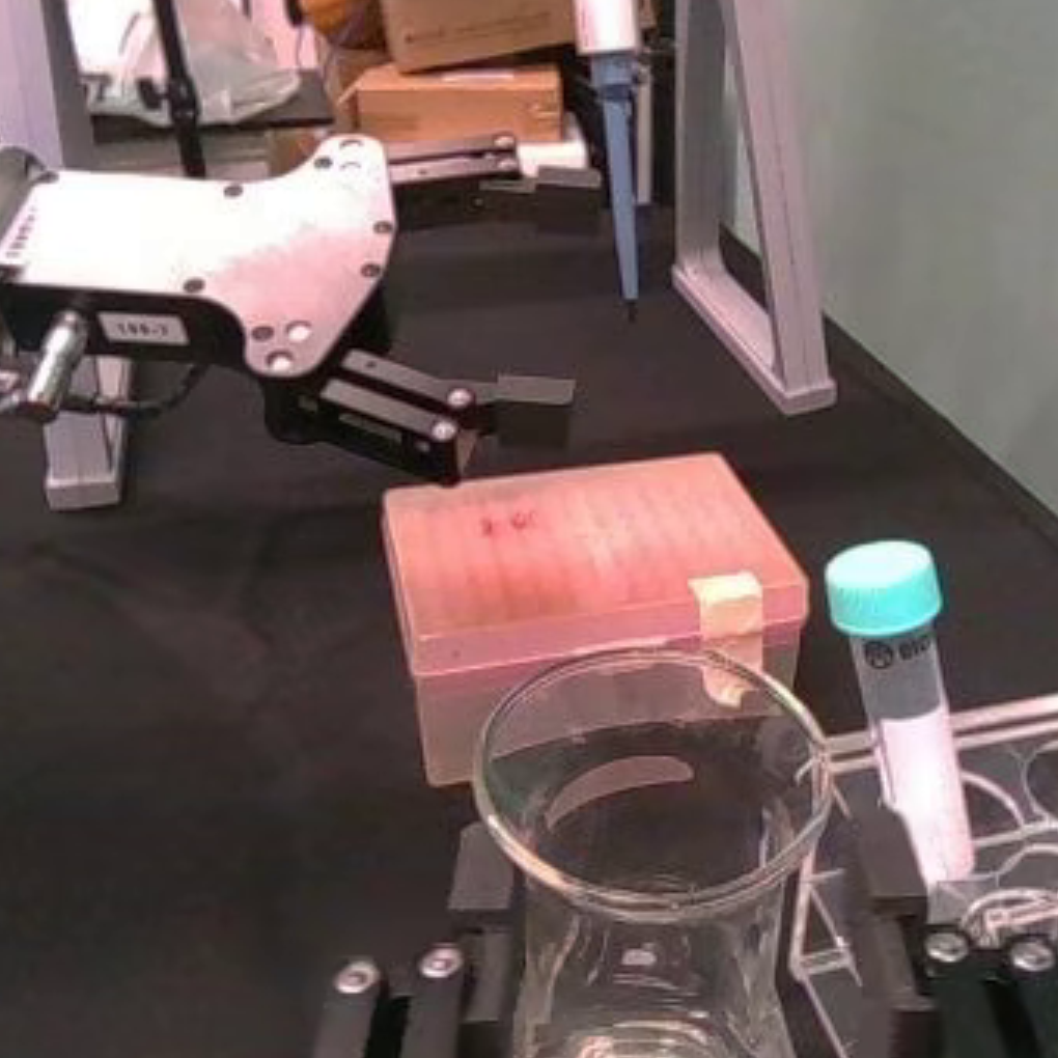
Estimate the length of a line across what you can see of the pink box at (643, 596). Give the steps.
Real size: about 11.6 cm
Edge pixels: (406, 640), (798, 569)
Apparent size = sqrt((798 - 406)^2 + (640 - 569)^2) = 398 px
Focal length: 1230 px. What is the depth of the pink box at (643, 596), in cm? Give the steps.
Depth = focal length * real size / apparent size = 1230 * 11.6 / 398 = 35.8 cm
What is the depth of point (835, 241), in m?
1.47
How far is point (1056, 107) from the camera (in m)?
1.03
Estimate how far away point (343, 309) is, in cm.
29.2
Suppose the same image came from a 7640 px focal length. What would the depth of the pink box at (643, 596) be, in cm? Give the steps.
Depth = focal length * real size / apparent size = 7640 * 11.6 / 398 = 222.7 cm
